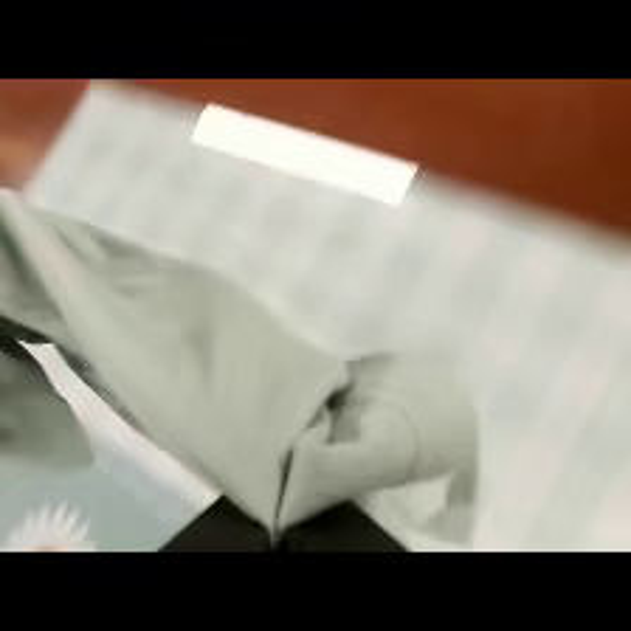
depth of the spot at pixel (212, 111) 76.7 centimetres.
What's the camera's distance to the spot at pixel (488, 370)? 56.8 centimetres.
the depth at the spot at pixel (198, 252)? 71.2 centimetres.
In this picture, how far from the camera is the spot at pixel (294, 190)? 69.7 centimetres.
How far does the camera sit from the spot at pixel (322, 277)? 65.3 centimetres.
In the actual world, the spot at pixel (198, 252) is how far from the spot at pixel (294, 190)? 12.4 centimetres.
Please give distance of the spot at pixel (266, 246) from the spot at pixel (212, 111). 20.2 centimetres.
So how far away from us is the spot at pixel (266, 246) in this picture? 68.6 centimetres.
